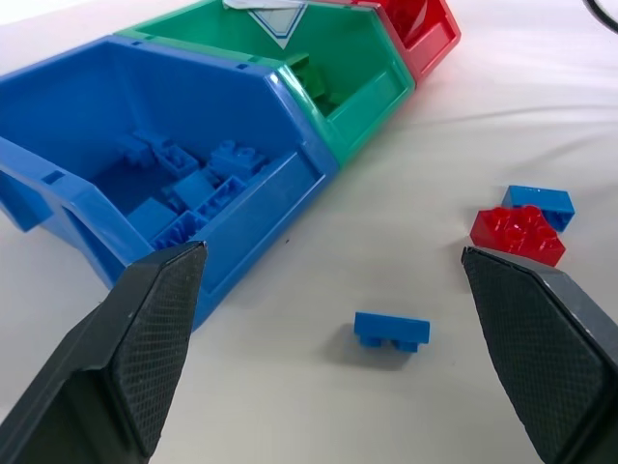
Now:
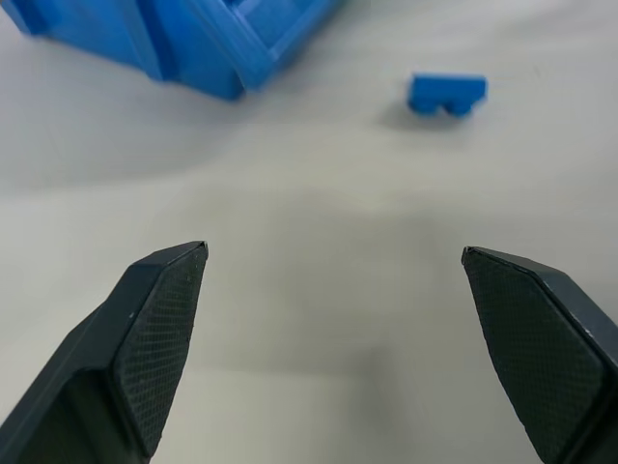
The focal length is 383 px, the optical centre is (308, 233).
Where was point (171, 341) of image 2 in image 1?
on the gripper
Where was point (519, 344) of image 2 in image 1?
on the gripper
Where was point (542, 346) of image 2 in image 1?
on the gripper
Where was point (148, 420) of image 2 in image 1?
on the gripper
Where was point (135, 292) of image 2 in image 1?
on the gripper
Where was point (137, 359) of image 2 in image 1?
on the gripper
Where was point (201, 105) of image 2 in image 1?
hidden
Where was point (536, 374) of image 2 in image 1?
on the gripper
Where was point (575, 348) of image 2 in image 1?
on the gripper
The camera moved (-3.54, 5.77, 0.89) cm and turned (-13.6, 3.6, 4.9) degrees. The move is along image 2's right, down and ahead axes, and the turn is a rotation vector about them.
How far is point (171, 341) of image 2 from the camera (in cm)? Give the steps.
Same point in image 1: it moves with the camera, so can't triangulate
Estimated depth: about 7.5 cm
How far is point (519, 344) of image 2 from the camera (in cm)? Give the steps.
Same point in image 1: it moves with the camera, so can't triangulate
Estimated depth: about 7.4 cm
